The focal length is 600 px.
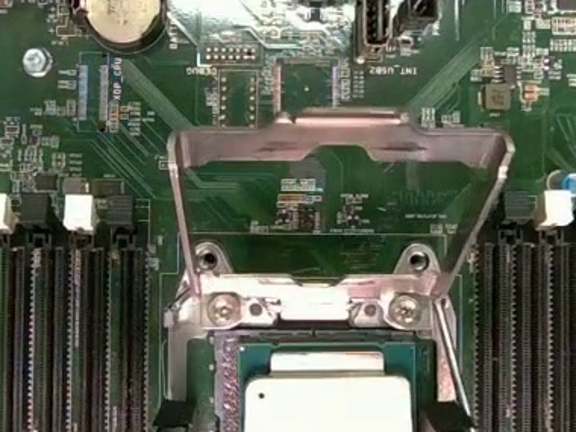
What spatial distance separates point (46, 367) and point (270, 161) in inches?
3.12

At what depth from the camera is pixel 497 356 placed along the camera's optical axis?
0.526 feet

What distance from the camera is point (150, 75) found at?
15.8 centimetres

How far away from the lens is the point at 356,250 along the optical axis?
161mm

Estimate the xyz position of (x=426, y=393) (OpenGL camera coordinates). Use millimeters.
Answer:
(36, -46, -158)

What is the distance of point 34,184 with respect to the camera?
157 millimetres

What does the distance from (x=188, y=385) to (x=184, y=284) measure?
0.027 metres

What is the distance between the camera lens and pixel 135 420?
0.158m

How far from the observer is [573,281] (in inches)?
6.26

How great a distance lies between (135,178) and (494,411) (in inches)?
4.45

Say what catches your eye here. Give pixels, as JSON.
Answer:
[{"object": "cpu cover", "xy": [341, 132]}]

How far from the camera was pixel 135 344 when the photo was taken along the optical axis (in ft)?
0.515

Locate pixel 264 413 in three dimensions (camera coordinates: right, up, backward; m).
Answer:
(-0.006, -0.049, -0.151)

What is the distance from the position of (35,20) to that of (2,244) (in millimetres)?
61

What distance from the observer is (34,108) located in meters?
0.157
